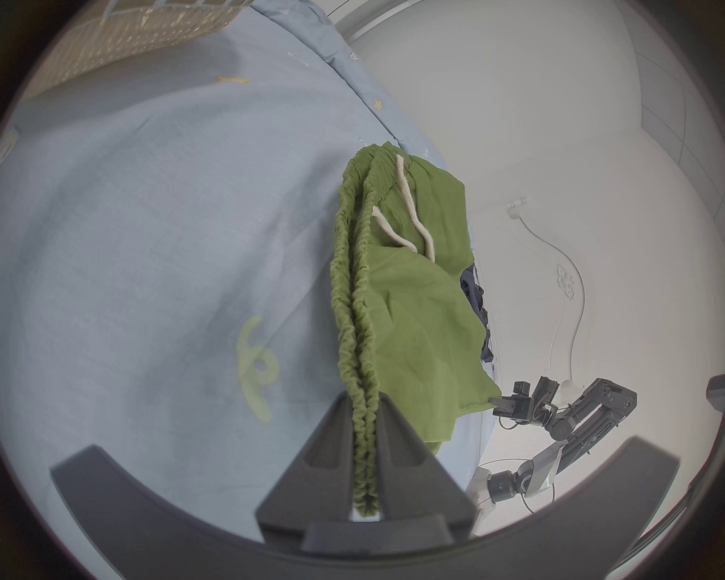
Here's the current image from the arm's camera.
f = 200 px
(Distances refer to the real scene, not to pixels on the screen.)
- How far is the spot at pixel column 203, row 155 to the spot at pixel column 258, row 407?
- 5.6 in or so.
- Between the spot at pixel column 290, row 355 and the spot at pixel column 435, row 120, what's the distance?
- Best guess: 71.9 in.
- What's the distance from my viewpoint to the spot at pixel column 203, row 155?
- About 3.2 in.
